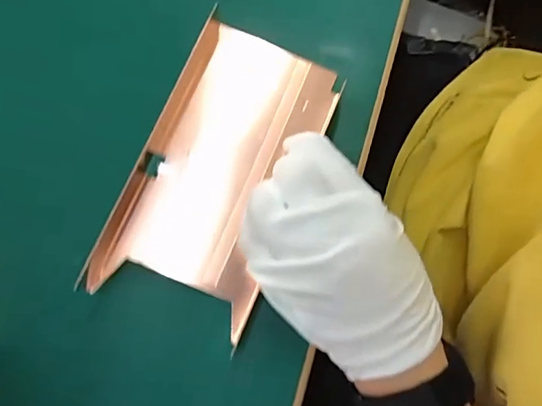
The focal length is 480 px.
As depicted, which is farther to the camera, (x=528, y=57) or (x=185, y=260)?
(x=528, y=57)

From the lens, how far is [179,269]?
26.5cm

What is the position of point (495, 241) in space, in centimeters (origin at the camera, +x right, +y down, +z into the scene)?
(11.9, 2.0, 25.3)

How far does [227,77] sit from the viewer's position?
0.28 metres

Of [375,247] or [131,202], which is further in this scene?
[131,202]

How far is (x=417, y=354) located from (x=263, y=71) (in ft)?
0.59

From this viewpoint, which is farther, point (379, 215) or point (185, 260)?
point (185, 260)

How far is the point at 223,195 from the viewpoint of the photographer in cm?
28.0

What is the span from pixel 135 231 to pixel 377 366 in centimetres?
14.5

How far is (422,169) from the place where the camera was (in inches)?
14.99

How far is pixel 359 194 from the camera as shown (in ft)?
0.73

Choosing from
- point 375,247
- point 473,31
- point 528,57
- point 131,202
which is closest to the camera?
point 375,247

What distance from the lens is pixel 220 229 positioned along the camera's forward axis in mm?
276

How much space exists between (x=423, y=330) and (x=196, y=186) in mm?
144

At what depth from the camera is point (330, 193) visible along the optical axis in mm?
219

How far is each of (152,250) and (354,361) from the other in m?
0.12

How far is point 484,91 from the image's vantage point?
1.278 ft

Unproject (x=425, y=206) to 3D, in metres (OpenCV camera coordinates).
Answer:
(0.116, 0.003, 0.360)

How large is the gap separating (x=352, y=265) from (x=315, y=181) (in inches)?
1.68

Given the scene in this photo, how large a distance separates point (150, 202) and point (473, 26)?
756mm

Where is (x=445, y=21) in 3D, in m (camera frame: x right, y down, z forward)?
(0.293, -0.304, 0.798)

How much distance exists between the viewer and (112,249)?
259 mm

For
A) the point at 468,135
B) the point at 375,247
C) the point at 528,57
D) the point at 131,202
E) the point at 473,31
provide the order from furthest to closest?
the point at 473,31
the point at 528,57
the point at 468,135
the point at 131,202
the point at 375,247
